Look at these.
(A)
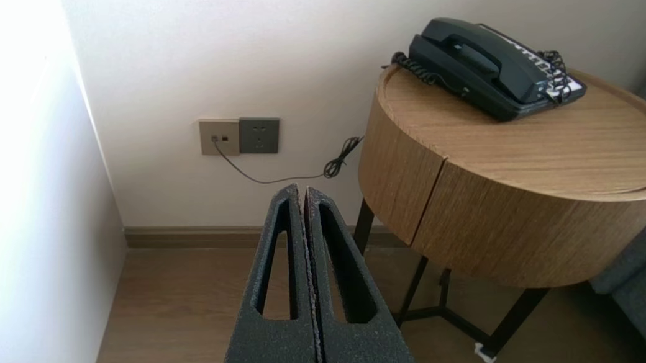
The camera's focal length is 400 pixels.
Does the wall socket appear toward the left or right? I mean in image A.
Left

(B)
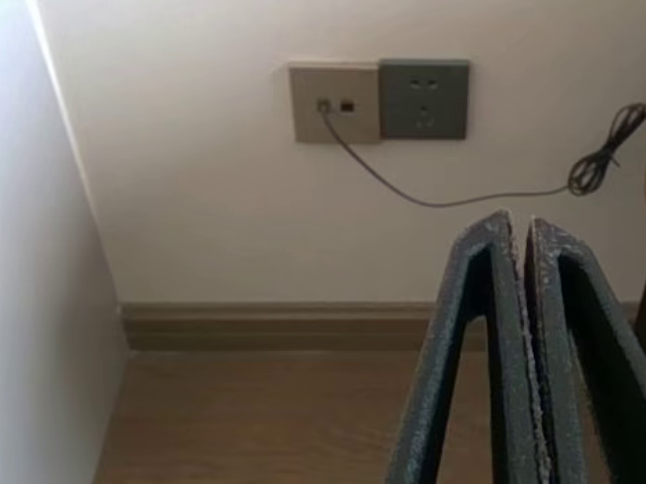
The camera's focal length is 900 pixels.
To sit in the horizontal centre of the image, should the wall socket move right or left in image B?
Left

